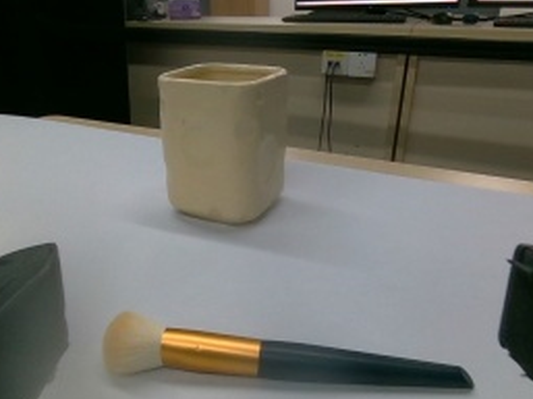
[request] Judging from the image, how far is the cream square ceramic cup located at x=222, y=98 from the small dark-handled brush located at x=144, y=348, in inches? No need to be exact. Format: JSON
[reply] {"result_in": 7}
